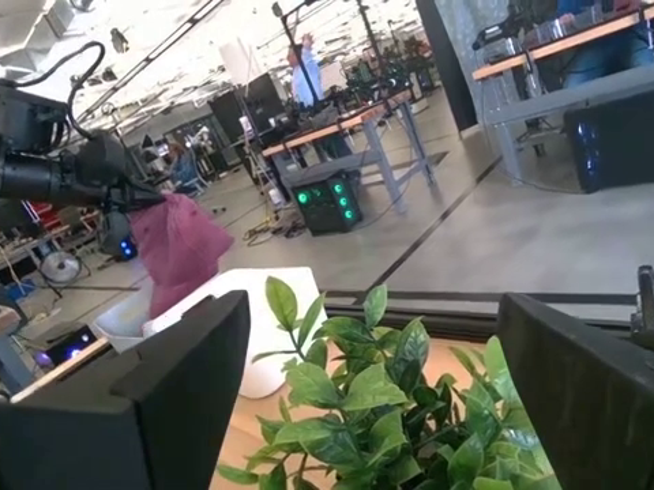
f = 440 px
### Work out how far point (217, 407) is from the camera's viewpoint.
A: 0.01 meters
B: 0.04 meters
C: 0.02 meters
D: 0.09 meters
D

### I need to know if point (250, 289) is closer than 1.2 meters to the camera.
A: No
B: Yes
B

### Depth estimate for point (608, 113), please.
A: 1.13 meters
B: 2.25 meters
B

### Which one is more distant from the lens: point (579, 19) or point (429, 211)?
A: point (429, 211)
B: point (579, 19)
A

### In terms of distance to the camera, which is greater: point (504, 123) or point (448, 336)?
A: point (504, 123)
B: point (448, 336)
A

